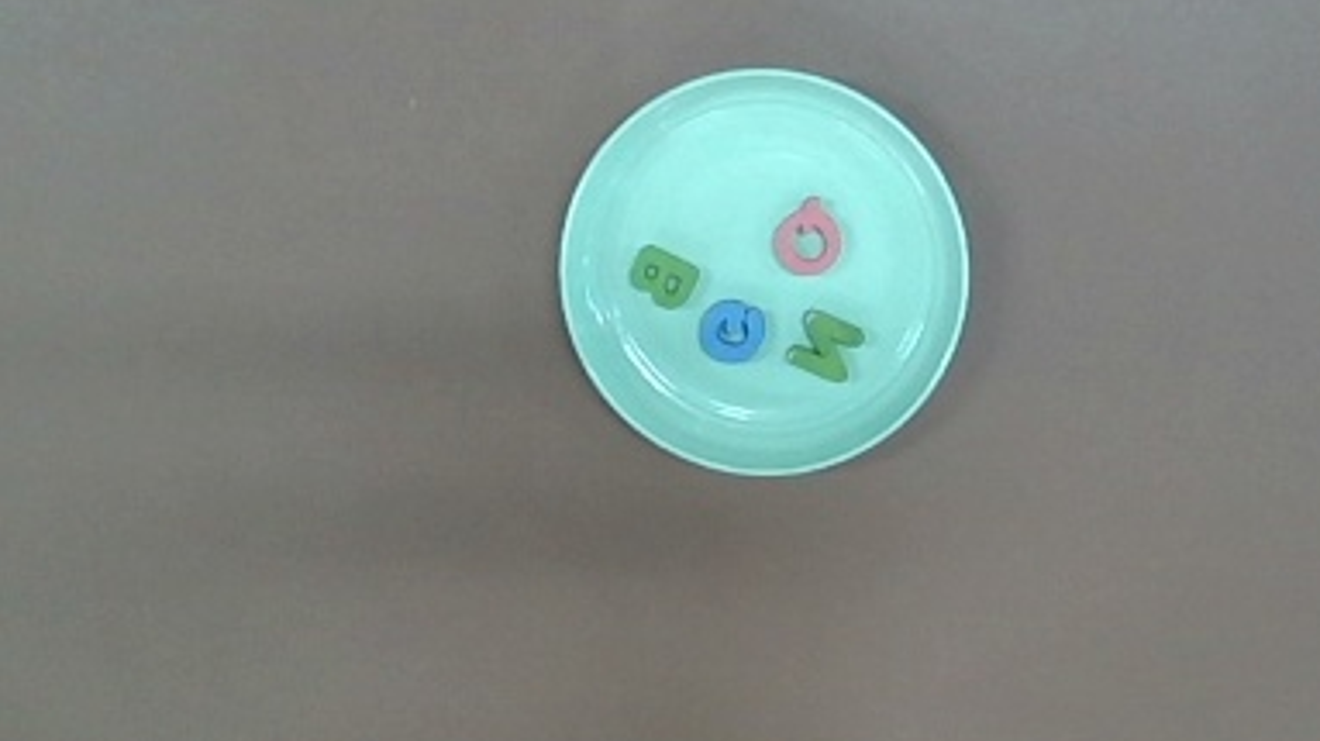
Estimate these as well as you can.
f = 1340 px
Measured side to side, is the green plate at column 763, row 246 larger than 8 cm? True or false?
True.
